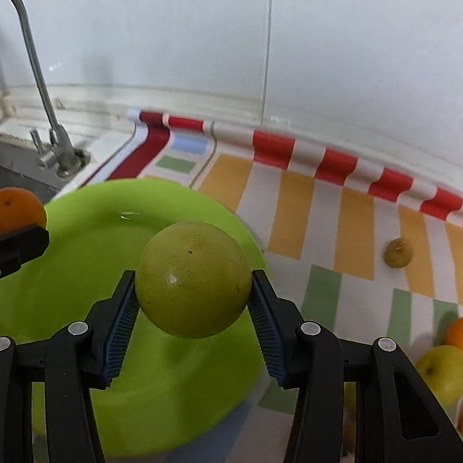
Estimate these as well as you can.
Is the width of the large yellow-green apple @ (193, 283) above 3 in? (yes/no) no
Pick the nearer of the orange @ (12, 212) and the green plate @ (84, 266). orange
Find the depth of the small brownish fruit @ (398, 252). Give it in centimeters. 17.5
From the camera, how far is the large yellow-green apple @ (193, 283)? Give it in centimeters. 9.1
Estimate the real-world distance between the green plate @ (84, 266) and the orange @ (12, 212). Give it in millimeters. 89
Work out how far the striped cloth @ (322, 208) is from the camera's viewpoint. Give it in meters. 0.238
